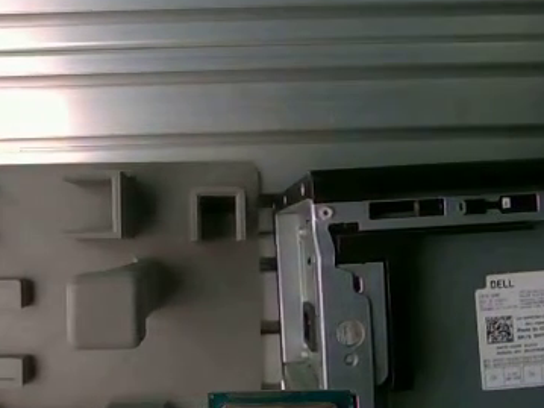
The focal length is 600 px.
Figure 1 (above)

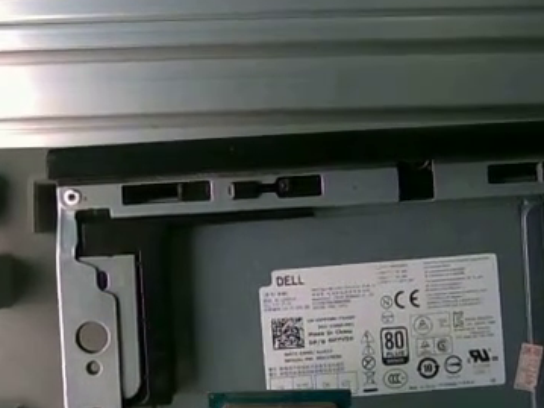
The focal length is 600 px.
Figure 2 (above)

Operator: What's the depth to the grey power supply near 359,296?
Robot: Around 193 mm.
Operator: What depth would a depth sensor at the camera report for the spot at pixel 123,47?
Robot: Around 349 mm.
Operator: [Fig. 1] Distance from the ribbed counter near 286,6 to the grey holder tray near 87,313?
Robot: Looks like 244 mm.
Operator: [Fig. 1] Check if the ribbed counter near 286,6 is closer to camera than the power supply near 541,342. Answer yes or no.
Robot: no
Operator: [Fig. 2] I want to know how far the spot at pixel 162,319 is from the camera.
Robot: Depth: 179 mm.
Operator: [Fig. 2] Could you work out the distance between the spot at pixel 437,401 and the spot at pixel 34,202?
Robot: 213 mm
